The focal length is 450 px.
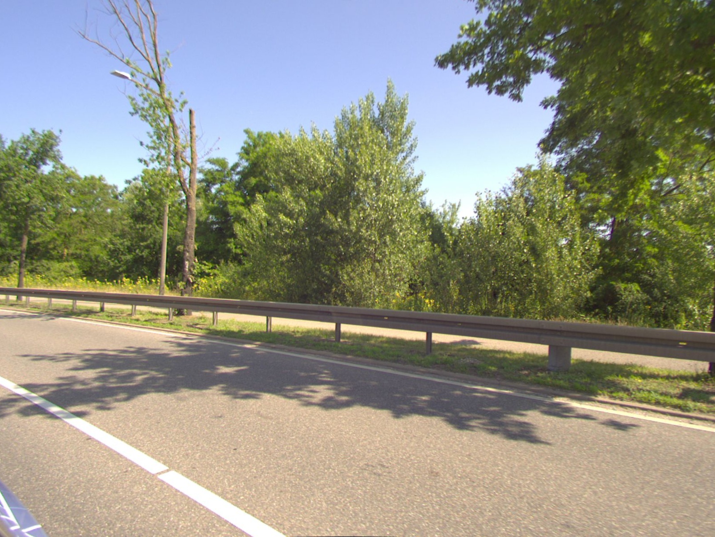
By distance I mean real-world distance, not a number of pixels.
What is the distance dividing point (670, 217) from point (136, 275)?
33929mm

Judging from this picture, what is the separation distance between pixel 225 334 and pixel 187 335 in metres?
0.97

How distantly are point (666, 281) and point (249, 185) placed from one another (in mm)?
22571

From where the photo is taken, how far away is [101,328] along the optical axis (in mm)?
11514

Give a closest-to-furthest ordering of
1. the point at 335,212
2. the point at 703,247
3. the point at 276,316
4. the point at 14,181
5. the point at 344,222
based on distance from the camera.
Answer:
the point at 276,316 → the point at 703,247 → the point at 344,222 → the point at 335,212 → the point at 14,181

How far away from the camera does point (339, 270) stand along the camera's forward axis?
15.1m

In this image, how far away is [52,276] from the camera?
3456 centimetres

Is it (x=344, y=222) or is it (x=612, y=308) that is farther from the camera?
(x=612, y=308)

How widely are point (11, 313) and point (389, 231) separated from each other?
14.1 m

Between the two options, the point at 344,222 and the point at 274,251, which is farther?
the point at 274,251

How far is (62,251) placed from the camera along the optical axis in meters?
40.8

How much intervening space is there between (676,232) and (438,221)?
1324 cm

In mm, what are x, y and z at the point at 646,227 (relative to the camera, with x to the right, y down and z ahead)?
(7880, -1092, 12306)

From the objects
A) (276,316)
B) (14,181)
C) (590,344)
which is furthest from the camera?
(14,181)

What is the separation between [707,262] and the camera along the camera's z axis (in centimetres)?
1143

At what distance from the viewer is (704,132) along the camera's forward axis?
5.91m

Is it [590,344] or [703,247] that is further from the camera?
[703,247]

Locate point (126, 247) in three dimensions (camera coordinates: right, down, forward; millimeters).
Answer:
(-18115, -1611, 34618)

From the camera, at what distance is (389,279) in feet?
49.5

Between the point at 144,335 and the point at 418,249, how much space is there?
972 centimetres

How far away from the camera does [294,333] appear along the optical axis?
986 centimetres

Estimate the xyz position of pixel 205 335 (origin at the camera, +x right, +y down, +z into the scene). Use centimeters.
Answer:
(-333, 143, 972)

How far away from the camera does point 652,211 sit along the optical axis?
14406 millimetres
